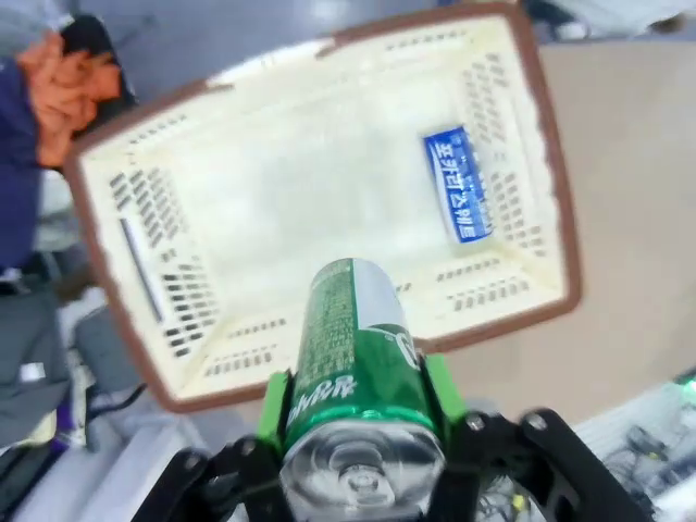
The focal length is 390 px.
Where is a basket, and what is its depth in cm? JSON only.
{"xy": [140, 246], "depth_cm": 34.9}
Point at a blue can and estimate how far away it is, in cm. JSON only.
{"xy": [461, 187], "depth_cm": 41.7}
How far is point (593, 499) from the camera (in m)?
0.074
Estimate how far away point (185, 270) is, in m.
0.425
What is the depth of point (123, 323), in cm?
30.1
